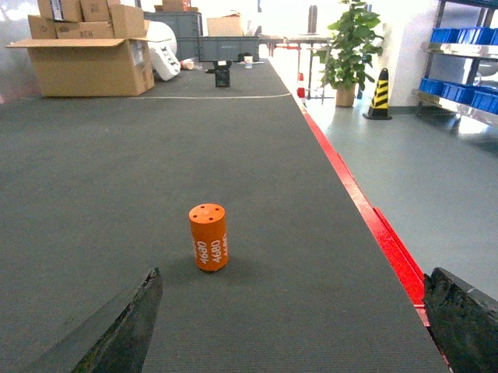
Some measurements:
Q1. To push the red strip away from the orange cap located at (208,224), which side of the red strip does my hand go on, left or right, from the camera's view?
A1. left

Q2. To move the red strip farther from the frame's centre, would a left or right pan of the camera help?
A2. left

